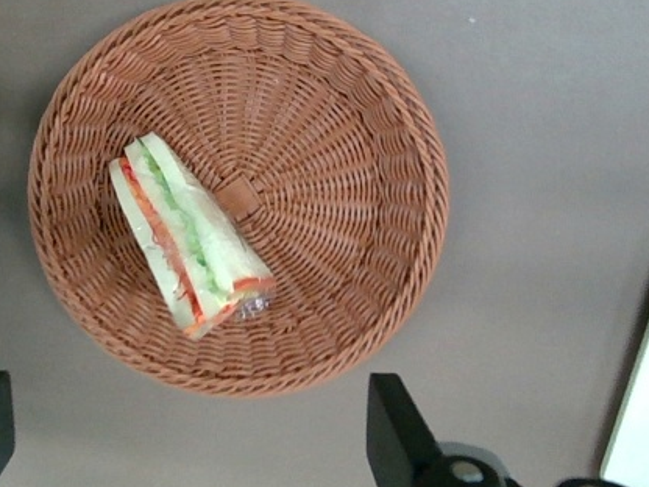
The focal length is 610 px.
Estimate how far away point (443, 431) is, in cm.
52.1
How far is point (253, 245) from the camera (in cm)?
46.7
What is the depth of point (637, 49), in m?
0.438
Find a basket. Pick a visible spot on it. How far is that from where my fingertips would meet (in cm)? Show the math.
Where the fingertips would meet: pixel (194, 381), depth ≈ 16.3 cm
Basket: pixel (361, 117), depth ≈ 44.8 cm
Ahead = object depth - fingertip depth = 44.8 - 16.3 = 28.5 cm
Right of the fingertips ≈ 10.2 cm
Down from the fingertips ≈ -10.4 cm
Distance = √(ahead² + right² + down²) = √(28.5² + 10.2² + (-10.4)²) = 32.0 cm
